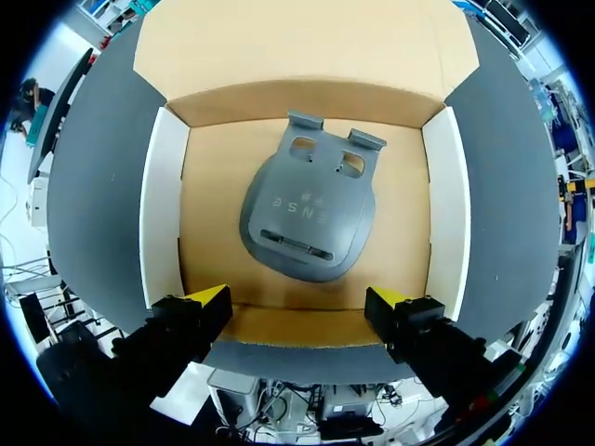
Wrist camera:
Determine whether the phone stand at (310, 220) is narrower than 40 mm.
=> No
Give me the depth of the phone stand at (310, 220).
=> 0.104 m
